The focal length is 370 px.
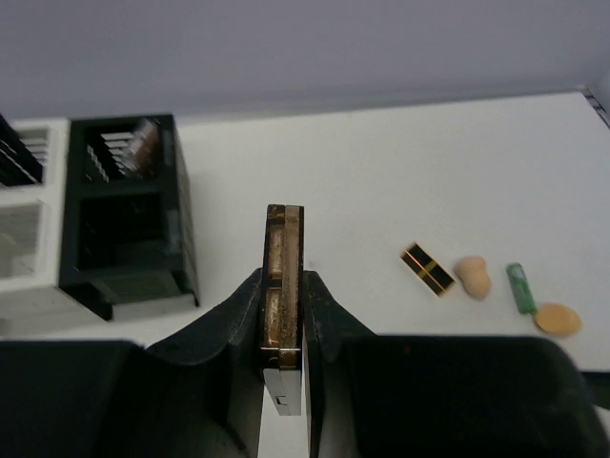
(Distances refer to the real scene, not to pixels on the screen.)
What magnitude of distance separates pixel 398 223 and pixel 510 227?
0.175 m

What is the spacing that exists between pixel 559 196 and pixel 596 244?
91 mm

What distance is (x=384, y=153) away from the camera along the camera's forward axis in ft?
1.942

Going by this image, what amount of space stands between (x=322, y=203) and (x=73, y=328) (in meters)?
0.346

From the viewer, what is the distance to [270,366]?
106 millimetres

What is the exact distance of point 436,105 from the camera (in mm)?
657

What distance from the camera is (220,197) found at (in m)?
0.519

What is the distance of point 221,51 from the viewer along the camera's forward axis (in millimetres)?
503

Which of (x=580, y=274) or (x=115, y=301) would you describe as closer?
(x=115, y=301)

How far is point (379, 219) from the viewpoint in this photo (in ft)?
1.752

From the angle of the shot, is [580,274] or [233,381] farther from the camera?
[580,274]

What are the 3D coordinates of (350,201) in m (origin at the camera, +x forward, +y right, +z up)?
(0.542, 0.071, 0.048)

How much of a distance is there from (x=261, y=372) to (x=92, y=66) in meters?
0.522

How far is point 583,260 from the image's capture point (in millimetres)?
544

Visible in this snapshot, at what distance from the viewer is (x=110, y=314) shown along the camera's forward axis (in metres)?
0.424

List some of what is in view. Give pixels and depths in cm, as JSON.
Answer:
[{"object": "short boxy lipstick", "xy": [426, 269], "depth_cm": 48.3}, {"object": "flat thin palette", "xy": [284, 238], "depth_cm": 12.3}, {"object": "egg-shaped sponge", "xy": [473, 277], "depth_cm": 47.9}, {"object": "desk", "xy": [400, 162], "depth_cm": 58.7}, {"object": "small plastic tube", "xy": [520, 286], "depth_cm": 49.5}]

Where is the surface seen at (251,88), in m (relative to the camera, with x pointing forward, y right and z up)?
(0.575, -0.078, 0.227)

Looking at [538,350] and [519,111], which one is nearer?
[538,350]
